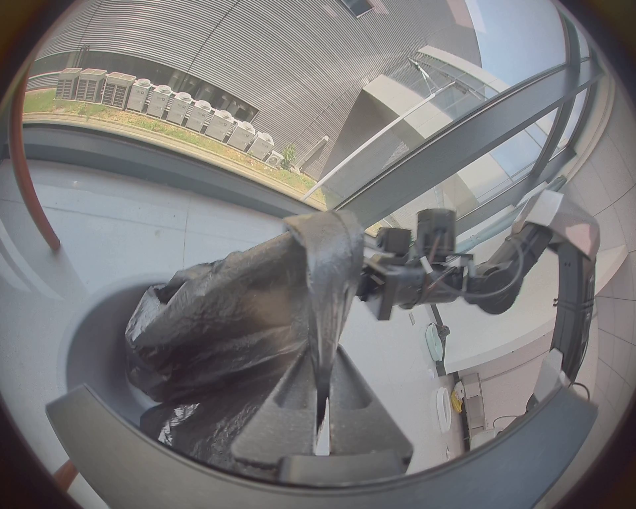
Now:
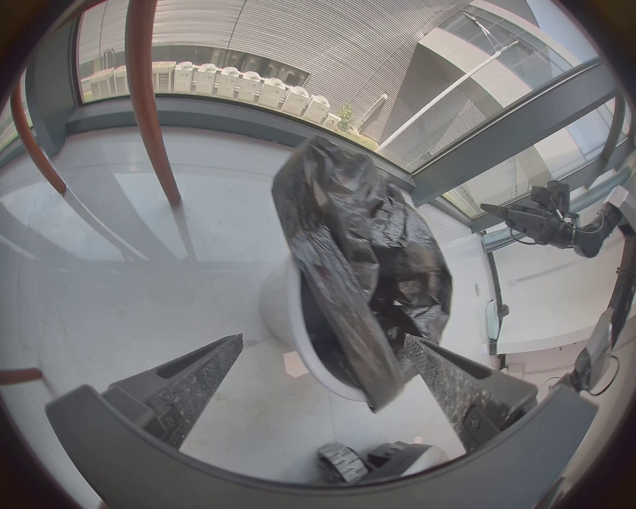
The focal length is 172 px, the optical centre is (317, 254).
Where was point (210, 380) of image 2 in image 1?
on the gripper
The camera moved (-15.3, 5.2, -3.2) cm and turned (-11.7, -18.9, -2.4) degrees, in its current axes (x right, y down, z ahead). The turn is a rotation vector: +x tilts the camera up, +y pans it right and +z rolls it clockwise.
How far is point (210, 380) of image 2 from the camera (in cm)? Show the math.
Match in image 1: it moves with the camera, so can't triangulate
Depth by eye ≈ 6.0 cm
